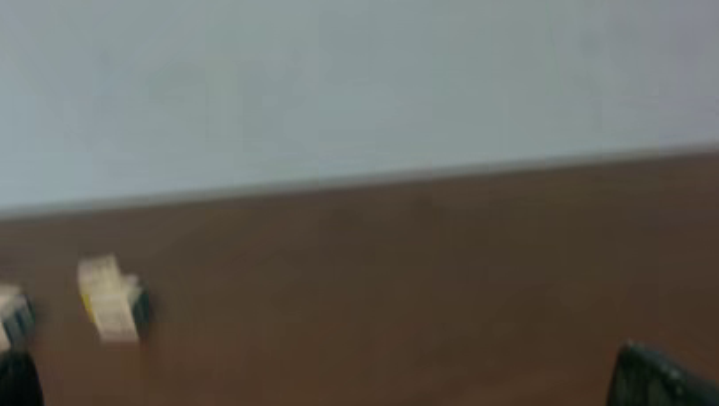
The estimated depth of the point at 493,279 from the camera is forty-six centimetres.
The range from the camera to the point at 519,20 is fifty-seven centimetres.
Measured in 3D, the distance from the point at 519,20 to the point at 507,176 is sixteen centimetres.
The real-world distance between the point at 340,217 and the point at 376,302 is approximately fourteen centimetres.
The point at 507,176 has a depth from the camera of sixty-two centimetres.
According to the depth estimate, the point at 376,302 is forty-four centimetres from the camera.
